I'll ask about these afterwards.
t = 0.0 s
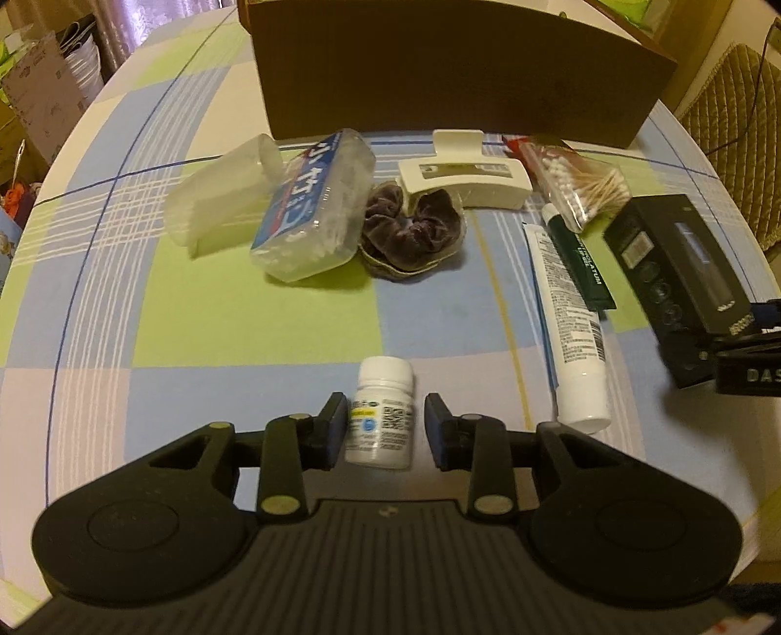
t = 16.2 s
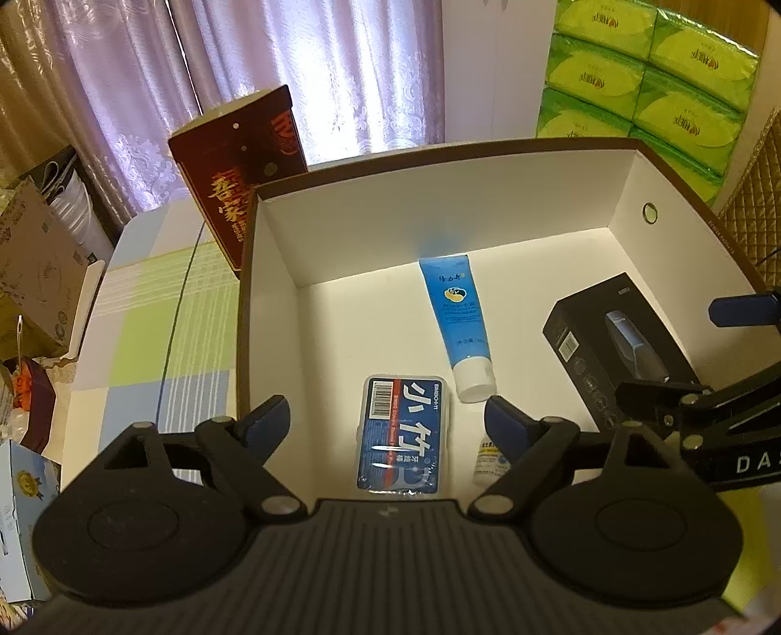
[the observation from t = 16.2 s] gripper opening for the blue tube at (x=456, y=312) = 0.04 m
